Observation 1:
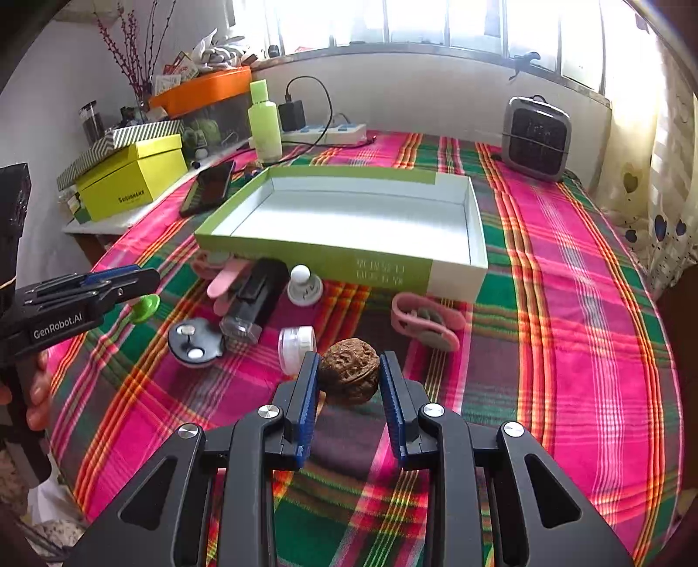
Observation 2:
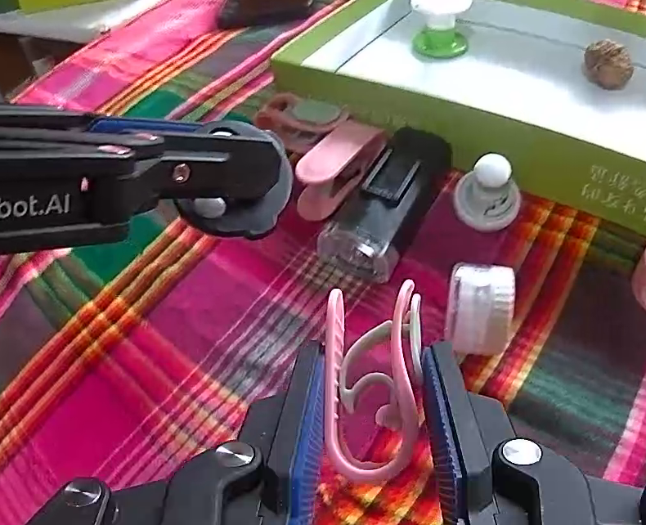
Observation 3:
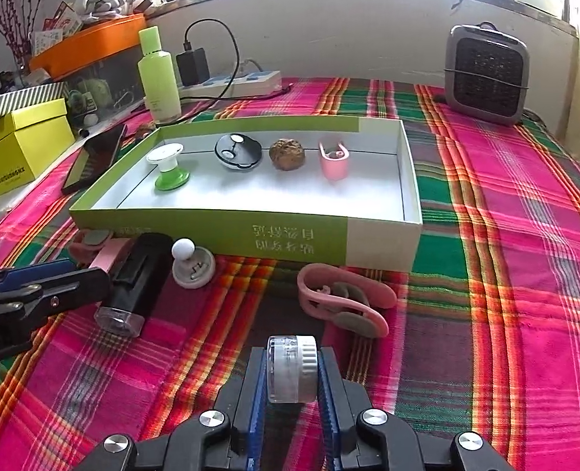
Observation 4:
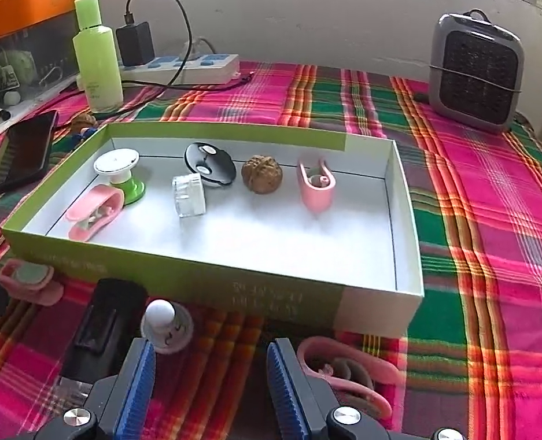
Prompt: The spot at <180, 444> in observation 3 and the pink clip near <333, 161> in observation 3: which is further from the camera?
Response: pink clip near <333, 161> in observation 3

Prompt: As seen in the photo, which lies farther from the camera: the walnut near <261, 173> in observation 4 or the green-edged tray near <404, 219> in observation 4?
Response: walnut

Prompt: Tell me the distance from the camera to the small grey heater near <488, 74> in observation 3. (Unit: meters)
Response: 0.312

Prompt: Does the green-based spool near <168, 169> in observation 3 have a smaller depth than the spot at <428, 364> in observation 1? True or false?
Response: False.

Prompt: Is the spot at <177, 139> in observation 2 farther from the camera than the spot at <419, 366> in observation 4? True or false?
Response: False.

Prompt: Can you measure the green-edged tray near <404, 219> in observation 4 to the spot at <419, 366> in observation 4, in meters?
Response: 0.086

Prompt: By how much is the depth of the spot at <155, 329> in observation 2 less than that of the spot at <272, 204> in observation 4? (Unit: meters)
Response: 0.063

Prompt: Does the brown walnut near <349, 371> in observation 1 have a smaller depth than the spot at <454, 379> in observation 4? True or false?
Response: True.

